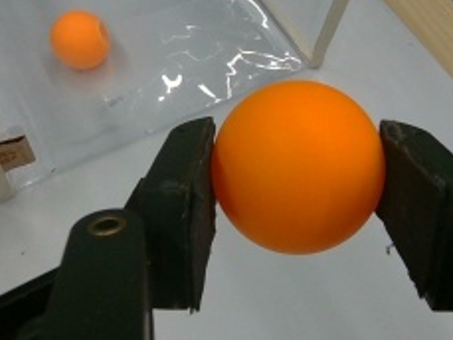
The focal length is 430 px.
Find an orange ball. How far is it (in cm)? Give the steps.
Location: (297, 155)
Edges: (298, 82), (298, 252)
Span in pixels = 252 - 82 = 170 px
True span ≈ 3.6 cm
Depth = focal length · true span / span in pixels = 430 · 3.6 / 170 = 9.1 cm
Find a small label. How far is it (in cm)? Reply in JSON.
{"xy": [14, 153], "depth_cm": 23.7}
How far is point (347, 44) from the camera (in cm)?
37.6
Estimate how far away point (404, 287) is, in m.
0.282
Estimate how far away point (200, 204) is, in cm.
8.0
